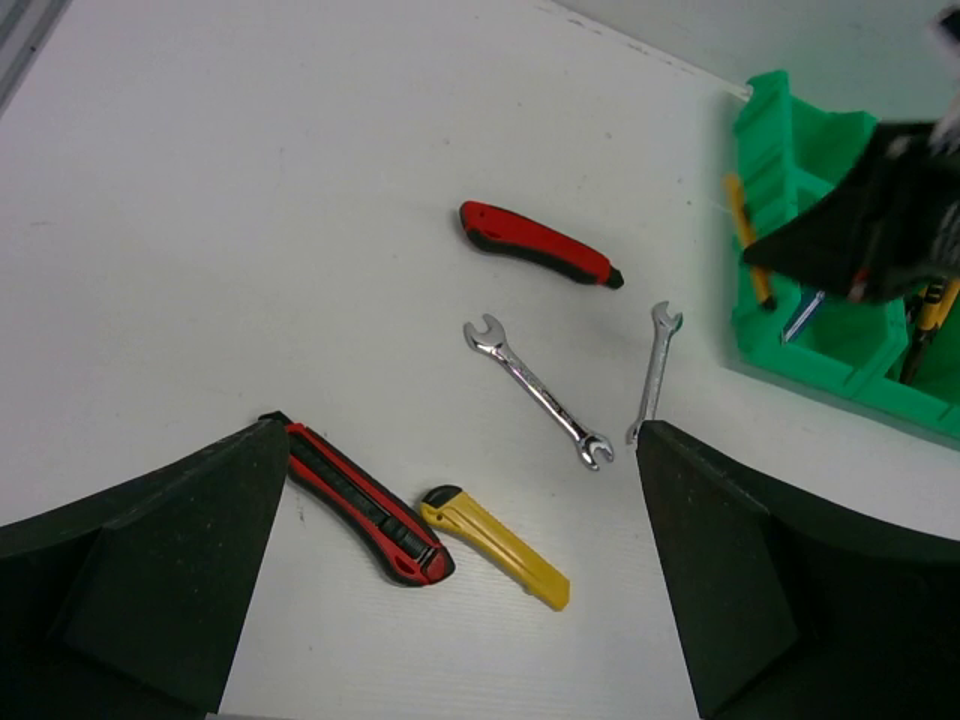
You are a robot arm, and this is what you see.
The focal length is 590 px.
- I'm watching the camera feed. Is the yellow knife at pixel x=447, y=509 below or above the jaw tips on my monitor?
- In the picture, the yellow knife at pixel x=447, y=509 is below the jaw tips.
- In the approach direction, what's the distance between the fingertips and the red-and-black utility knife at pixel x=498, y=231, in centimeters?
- The gripper's remaining advance to be level with the red-and-black utility knife at pixel x=498, y=231 is 30.4 cm.
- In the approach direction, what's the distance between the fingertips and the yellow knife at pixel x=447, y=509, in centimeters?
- The gripper's remaining advance to be level with the yellow knife at pixel x=447, y=509 is 9.3 cm.
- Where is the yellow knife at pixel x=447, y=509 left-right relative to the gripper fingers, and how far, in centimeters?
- Compared with the fingertips, the yellow knife at pixel x=447, y=509 sits off to the side by 1.8 cm left.
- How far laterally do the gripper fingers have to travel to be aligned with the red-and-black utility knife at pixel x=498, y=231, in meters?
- The arm's lateral step to align the jaws with the red-and-black utility knife at pixel x=498, y=231 is 0.018 m right.
